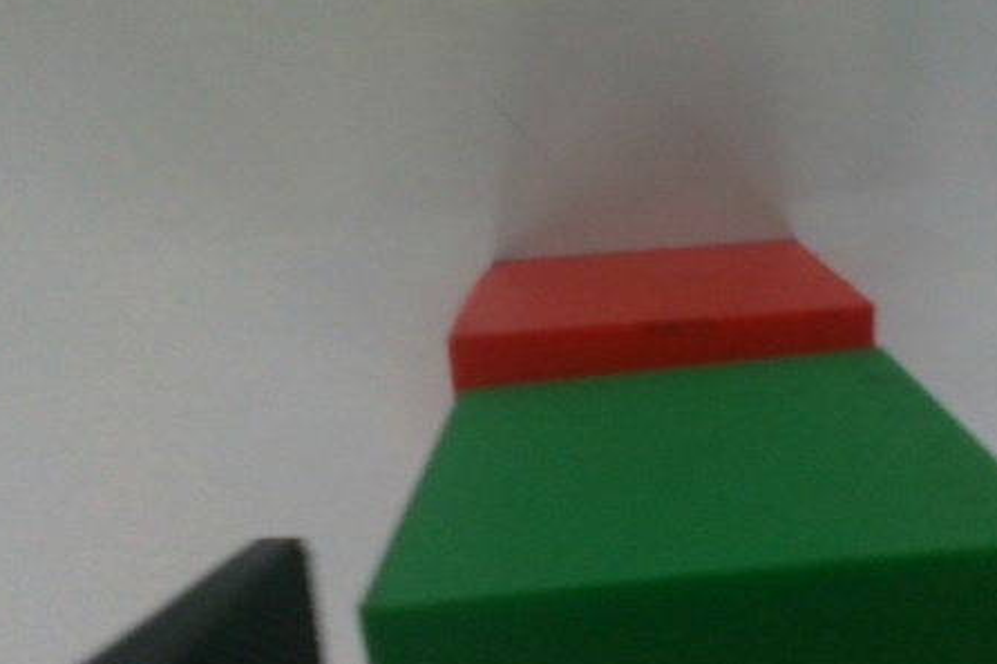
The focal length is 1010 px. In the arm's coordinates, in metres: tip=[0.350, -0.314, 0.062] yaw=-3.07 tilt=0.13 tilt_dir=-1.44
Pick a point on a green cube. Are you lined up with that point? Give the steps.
Green cube: pixel (720, 539)
Going straight down, the gripper lands at: (651, 443)
Offset right in the image: about 0.005 m
Offset up in the image: about 0.021 m, ignoring height (the point only appears below the landing spot because of the viewpoint)
Image right, in the arm's axes = (cos(yaw), sin(yaw)) = (cos(-3.07), sin(-3.07)) = (-0.997, -0.072)
Image up, in the arm's axes = (-sin(yaw), cos(yaw)) = (0.072, -0.997)
Move = offset right * image right + offset up * image up = 0.005 * (-0.997, -0.072) + 0.021 * (0.072, -0.997) = (-0.003, -0.021) m
New position = tip + move = (0.350, -0.314) + (-0.003, -0.021) = (0.347, -0.335) m
Length of the move = sqrt((-0.003)^2 + (-0.021)^2) = 0.021 m
Lined up (within 0.02 m)? 0.021 >= 0.02, so no
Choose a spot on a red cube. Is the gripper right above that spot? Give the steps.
Red cube: pixel (660, 314)
Going straight down, the gripper lands at: (651, 443)
Offset right in the image: about 0.002 m
Offset up in the image: about 0.030 m
Image right, in the arm's axes = (cos(yaw), sin(yaw)) = (cos(-3.07), sin(-3.07)) = (-0.997, -0.072)
Image up, in the arm's axes = (-sin(yaw), cos(yaw)) = (0.072, -0.997)
Move = offset right * image right + offset up * image up = 0.002 * (-0.997, -0.072) + 0.030 * (0.072, -0.997) = (0.000, -0.030) m
New position = tip + move = (0.350, -0.314) + (0.000, -0.030) = (0.350, -0.344) m
Length of the move = sqrt(0.000^2 + (-0.030)^2) = 0.030 m
Lined up (within 0.02 m)? 0.030 >= 0.02, so no
